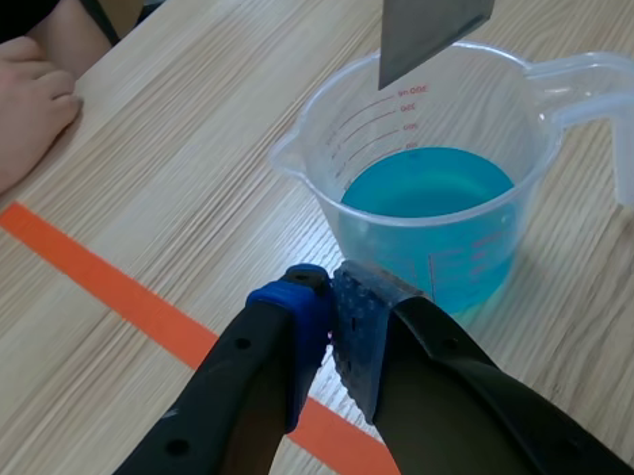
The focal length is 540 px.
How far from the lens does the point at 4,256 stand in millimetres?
328

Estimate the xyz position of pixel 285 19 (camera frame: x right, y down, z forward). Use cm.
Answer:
(-2.5, -16.5, 41.0)

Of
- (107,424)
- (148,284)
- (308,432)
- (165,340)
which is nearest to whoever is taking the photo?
(308,432)

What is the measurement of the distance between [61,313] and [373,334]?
0.788 feet

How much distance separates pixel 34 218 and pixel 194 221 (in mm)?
120

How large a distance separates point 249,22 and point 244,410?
39.5cm

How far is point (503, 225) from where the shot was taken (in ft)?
0.601

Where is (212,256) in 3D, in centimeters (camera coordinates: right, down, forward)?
(-5.8, 1.1, 29.1)

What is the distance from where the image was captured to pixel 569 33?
332mm

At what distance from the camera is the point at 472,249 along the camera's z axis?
7.49 inches

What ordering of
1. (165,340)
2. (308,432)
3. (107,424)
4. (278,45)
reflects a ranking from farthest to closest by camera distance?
1. (278,45)
2. (165,340)
3. (107,424)
4. (308,432)

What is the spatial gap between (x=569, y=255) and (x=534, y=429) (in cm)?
19.5

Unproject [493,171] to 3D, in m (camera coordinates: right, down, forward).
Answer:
(0.078, -0.029, 0.240)

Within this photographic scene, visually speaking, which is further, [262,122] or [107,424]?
[262,122]

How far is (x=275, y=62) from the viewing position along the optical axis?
1.249ft

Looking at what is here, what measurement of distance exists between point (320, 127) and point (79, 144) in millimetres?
236

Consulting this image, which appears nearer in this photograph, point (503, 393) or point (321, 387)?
point (503, 393)

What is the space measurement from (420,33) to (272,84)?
0.777 ft

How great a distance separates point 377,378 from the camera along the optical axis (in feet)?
0.357

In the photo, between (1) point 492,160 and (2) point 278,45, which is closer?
(1) point 492,160

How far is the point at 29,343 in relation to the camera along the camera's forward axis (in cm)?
28.3

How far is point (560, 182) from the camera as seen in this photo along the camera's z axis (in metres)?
0.270

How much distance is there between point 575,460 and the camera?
0.066 m
